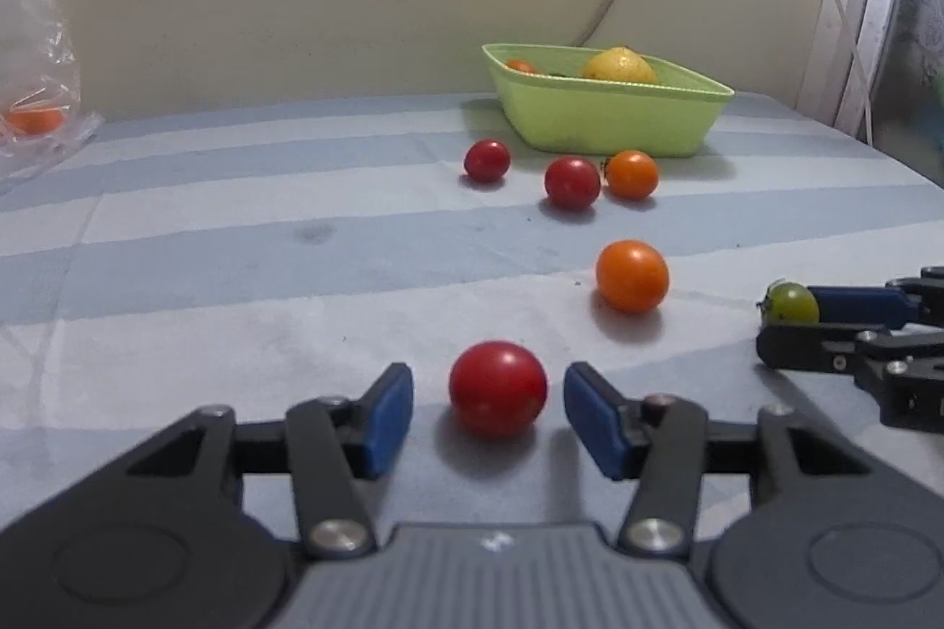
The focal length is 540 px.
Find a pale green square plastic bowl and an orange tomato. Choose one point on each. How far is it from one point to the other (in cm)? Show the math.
Pale green square plastic bowl: pixel (557, 114), depth: about 35.0 cm
Orange tomato: pixel (629, 267), depth: about 21.3 cm
Gap across the image: about 9.8 cm
Depth gap = 35.0 - 21.3 = 13.7 cm
Straight-line distance = sqrt(gap across the image^2 + depth gap^2) = sqrt(9.8^2 + 13.7^2) = 16.8 cm
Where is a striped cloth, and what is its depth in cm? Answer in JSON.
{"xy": [254, 260], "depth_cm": 23.3}
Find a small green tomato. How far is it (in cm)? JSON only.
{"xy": [786, 300], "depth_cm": 20.3}
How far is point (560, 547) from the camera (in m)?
0.058
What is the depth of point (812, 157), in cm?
44.1
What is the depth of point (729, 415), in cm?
17.8
